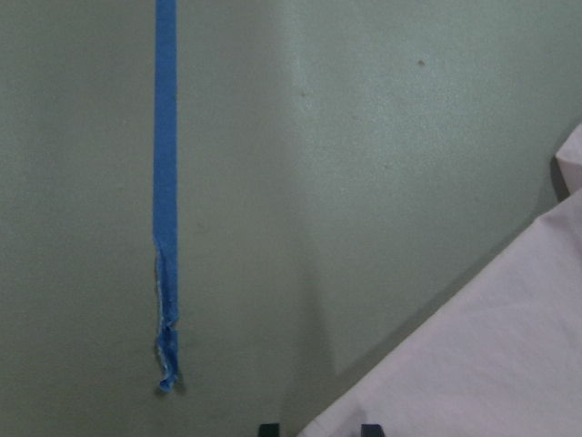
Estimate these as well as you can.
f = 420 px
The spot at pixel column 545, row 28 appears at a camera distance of 8.5 in.
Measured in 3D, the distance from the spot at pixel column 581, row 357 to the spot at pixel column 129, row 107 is 8.7 in.
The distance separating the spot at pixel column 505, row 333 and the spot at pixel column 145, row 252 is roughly 6.0 in.
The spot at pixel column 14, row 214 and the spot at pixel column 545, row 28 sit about 10.5 in from each other.
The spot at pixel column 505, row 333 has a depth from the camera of 7.0 in.
